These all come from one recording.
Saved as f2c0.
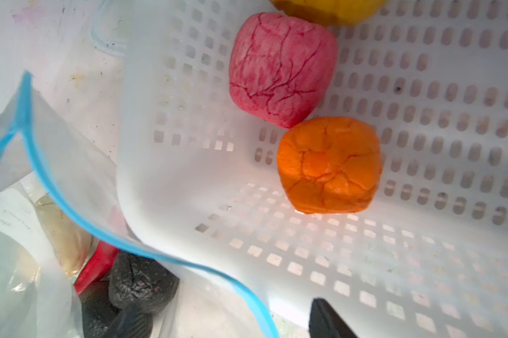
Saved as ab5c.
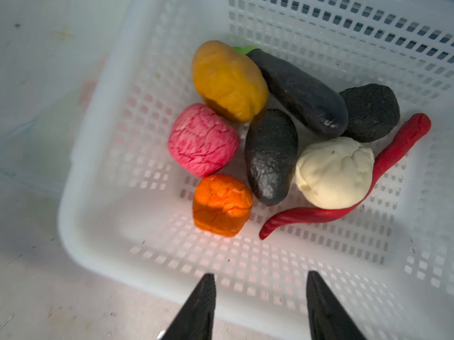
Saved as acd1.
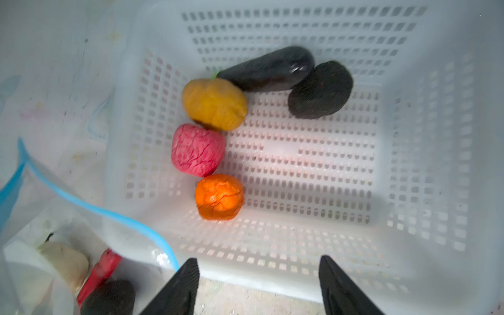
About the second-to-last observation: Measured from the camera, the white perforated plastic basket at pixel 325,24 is 0.201 meters away.
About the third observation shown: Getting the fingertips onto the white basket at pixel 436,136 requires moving 0.184 meters to the right, 0.031 meters up and 0.109 meters forward.
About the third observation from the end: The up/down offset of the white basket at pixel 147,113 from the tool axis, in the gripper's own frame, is 0.036 meters up.
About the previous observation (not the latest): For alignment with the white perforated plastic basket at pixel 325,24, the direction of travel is right.
